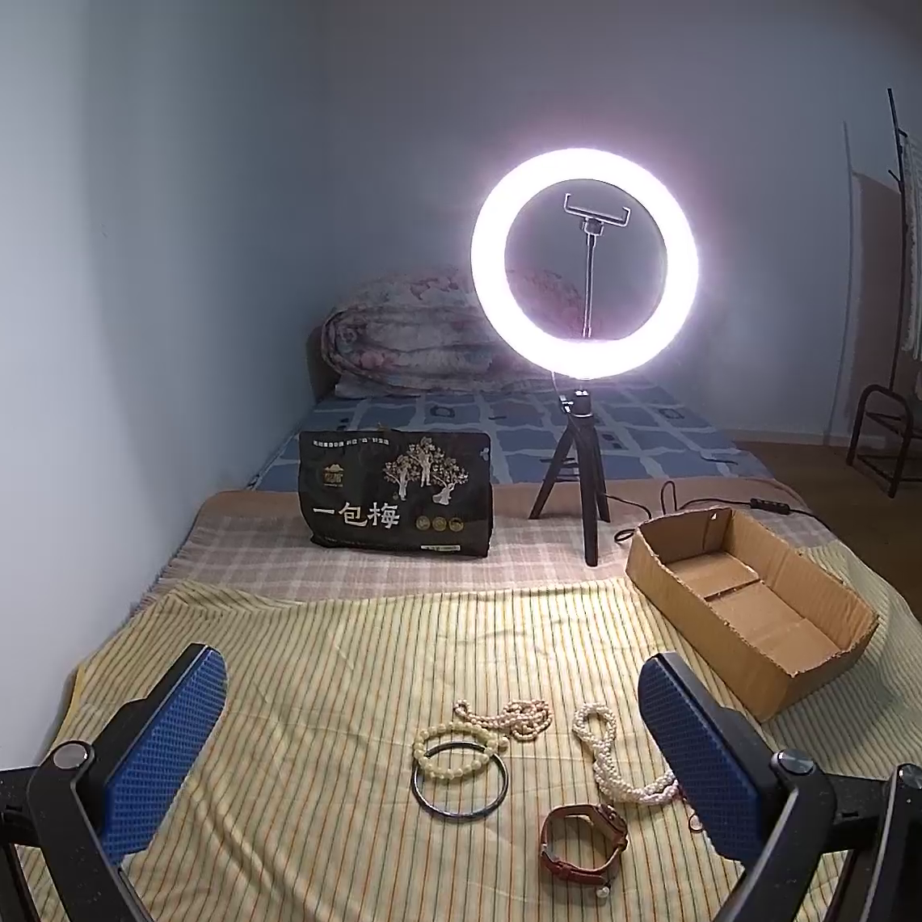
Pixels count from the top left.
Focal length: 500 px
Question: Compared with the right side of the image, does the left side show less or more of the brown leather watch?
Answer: less

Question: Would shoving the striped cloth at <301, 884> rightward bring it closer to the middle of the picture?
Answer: yes

